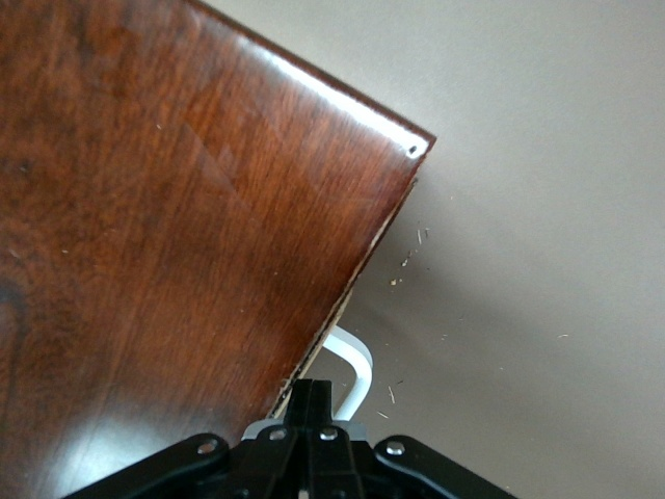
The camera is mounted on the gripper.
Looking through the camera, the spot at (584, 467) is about 34.3 centimetres away.
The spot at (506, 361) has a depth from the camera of 33.4 centimetres.
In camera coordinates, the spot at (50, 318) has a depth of 14.0 centimetres.
